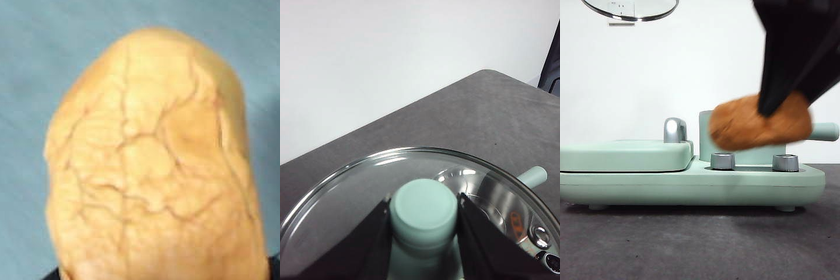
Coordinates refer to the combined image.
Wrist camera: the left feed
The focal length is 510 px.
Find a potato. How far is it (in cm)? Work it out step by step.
Position in the image: (156, 226)
Edge pixels: (51, 238), (259, 207)
Size in the image = sqrt((259 - 51)^2 + (238 - 207)^2) = 210 px
Physical size: about 4.4 cm
Distance = focal length * physical size / size in the image = 510 * 4.4 / 210 = 10.7 cm
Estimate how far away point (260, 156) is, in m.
0.24
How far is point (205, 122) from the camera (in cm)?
10.8
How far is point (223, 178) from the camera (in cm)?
10.5
